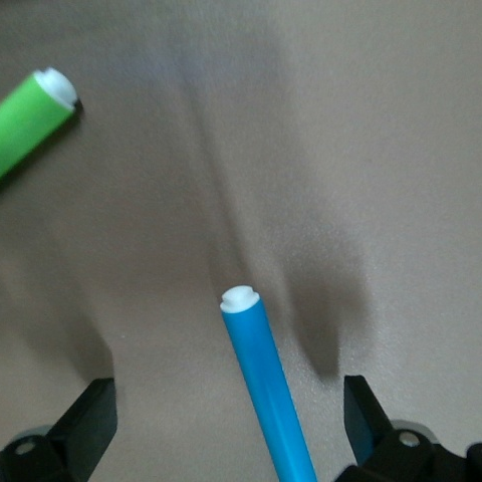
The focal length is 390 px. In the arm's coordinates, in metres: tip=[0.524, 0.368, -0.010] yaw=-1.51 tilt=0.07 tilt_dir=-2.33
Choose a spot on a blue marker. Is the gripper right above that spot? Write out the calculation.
Blue marker: pixel (262, 388)
Where the gripper would land: (229, 384)
Error right in the picture ≈ 0.013 m
Error up in the picture ≈ 0.010 m
Picture right, in the arm's axes = (cos(yaw), sin(yaw)) = (cos(-1.51), sin(-1.51)) = (0.061, -0.998)
Picture up, in the arm's axes = (-sin(yaw), cos(yaw)) = (0.998, 0.061)
Move = error right · picture right + error up · picture up = 0.013 · (0.061, -0.998) + 0.010 · (0.998, 0.061) = (0.011, -0.012) m
New position = tip + move = (0.524, 0.368) + (0.011, -0.012) = (0.535, 0.356) m
Length of the move = √(0.011² + (-0.012)²) = 0.016 m
Lined up (within 0.02 m)? 0.016 < 0.02, so yes
